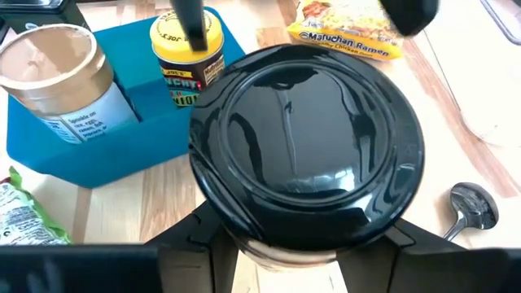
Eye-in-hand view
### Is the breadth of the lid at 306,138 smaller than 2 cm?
Nope

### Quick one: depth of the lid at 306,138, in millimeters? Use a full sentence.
The distance from the camera to the lid at 306,138 is 48 mm.

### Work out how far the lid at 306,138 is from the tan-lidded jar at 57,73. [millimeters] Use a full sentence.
The vector from the lid at 306,138 to the tan-lidded jar at 57,73 has a length of 171 mm.

